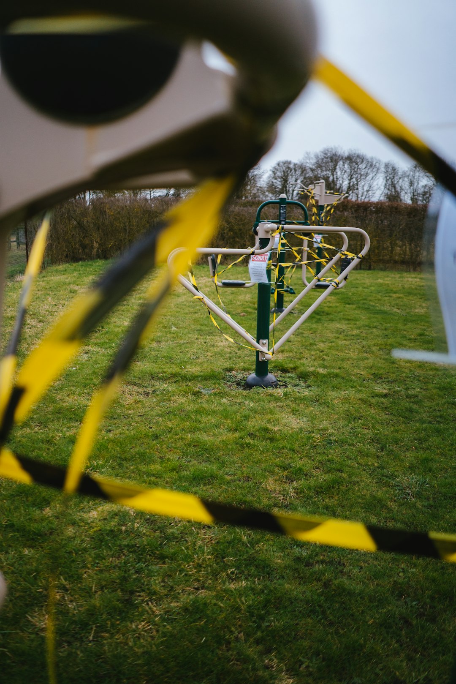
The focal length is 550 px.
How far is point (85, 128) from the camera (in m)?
1.607
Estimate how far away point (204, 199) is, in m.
1.566
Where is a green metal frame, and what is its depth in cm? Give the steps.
Pixel: (266, 290)
Edge pixels: (259, 384), (282, 197)
Apparent size = √((282 − 259)² + (384 − 197)²) = 188 px
Actual size ≈ 170.0 cm
Distance = focal length × actual size / apparent size = 550 × 170.0 / 188 = 497.3 cm
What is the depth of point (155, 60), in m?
1.526
